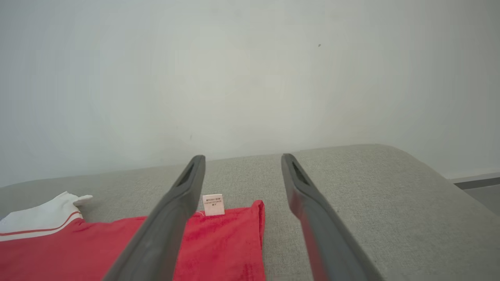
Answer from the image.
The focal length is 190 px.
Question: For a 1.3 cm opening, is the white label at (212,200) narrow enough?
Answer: No.

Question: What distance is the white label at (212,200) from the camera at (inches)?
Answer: The white label at (212,200) sits about 9.9 in away.

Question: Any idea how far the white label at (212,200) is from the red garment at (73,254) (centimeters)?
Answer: Best guess: 18.7 cm.

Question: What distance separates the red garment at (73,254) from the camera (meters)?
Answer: 0.230 m, roughly.

